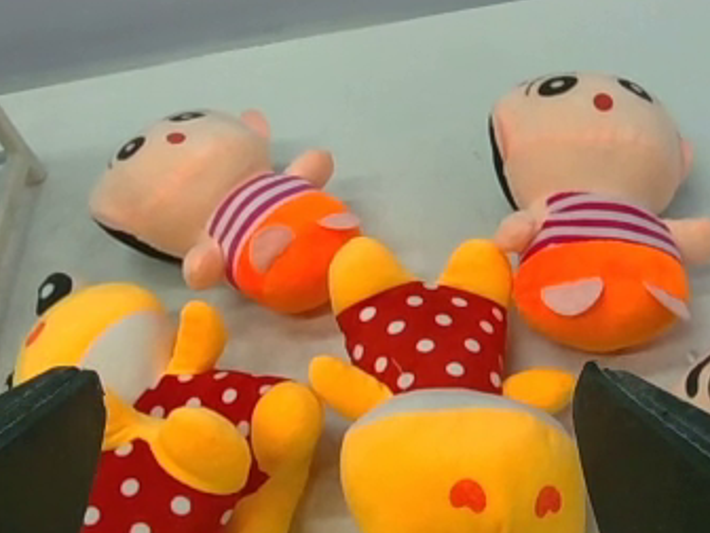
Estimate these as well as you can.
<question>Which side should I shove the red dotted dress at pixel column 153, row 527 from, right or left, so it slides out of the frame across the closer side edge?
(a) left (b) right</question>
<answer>b</answer>
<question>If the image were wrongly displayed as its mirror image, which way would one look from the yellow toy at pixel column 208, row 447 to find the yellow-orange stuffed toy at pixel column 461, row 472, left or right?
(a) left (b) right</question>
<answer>a</answer>
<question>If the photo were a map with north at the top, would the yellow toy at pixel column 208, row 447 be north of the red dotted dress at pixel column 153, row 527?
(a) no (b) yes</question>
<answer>b</answer>
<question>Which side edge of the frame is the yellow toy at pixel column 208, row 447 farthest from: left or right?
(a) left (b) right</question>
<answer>b</answer>
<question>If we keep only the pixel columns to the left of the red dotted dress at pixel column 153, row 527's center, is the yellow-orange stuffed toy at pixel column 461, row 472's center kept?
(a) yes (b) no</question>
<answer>b</answer>
